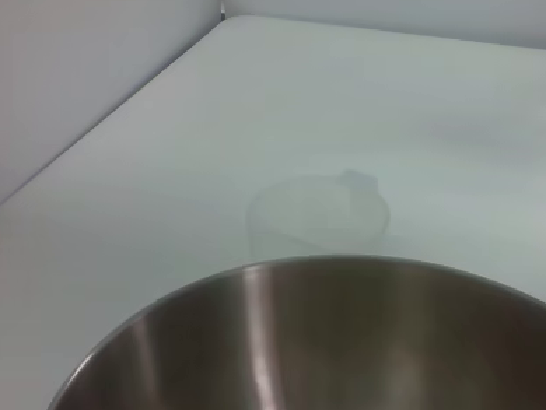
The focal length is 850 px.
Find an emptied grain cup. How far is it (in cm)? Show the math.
Position in the image: (317, 214)
Opposite edges: (247, 220), (388, 209)
Span in the image = sqrt((388 - 247)^2 + (220 - 209)^2) = 141 px
Real span ≈ 9.3 cm
Distance = focal length * real span / span in the image = 850 * 9.3 / 141 = 56.1 cm
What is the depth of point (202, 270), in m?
0.517
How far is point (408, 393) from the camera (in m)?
0.389
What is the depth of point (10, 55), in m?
0.564
